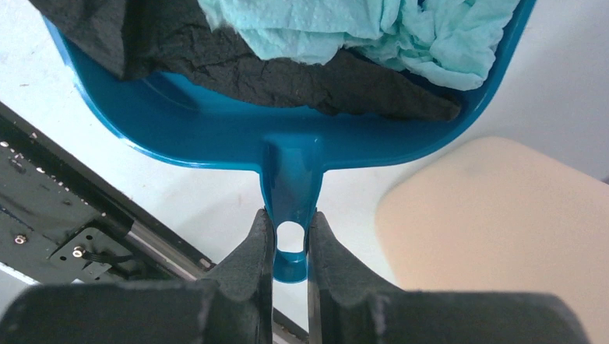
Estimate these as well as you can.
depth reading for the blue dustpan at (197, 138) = 0.11 m
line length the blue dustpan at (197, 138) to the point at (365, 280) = 0.07 m
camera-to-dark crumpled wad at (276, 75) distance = 0.10 m
